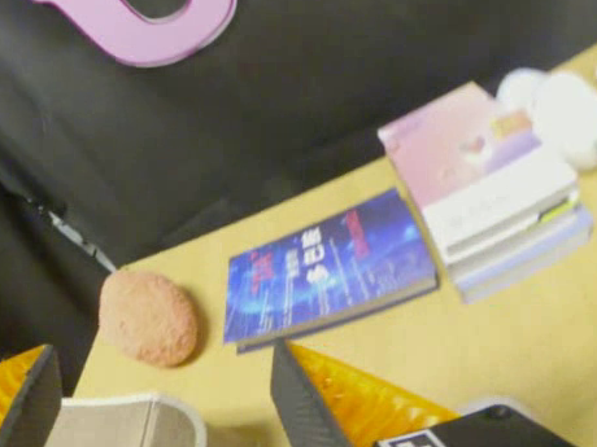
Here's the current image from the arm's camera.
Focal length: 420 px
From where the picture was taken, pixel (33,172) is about 29.2 in away.
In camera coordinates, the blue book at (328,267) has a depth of 21.1 in.
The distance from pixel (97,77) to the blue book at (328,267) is 21.5 in.
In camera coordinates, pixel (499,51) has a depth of 25.0 in.
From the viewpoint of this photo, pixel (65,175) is 29.8 in away.
